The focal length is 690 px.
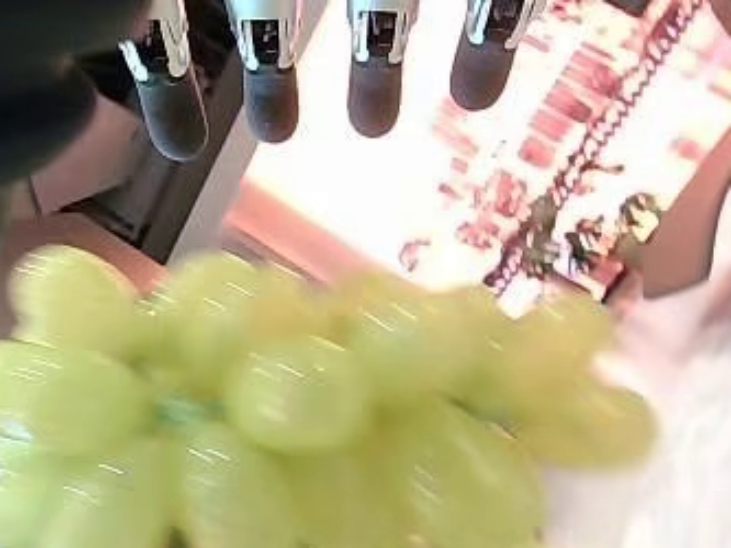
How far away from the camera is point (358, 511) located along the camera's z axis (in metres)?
0.132

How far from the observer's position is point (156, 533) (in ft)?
0.414

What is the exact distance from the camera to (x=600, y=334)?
11.2 cm

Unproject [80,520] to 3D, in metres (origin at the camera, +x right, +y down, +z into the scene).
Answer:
(-0.053, 0.046, 0.125)

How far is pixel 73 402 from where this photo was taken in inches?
5.10

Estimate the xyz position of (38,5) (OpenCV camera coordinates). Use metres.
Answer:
(-0.023, -0.019, 0.050)

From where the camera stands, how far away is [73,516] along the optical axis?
0.125 m

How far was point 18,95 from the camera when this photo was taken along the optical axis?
51mm

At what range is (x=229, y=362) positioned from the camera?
13.4cm

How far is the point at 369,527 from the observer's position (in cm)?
13.2

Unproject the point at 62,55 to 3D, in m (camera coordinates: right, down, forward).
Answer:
(-0.023, -0.016, 0.052)

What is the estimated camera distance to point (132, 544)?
125mm
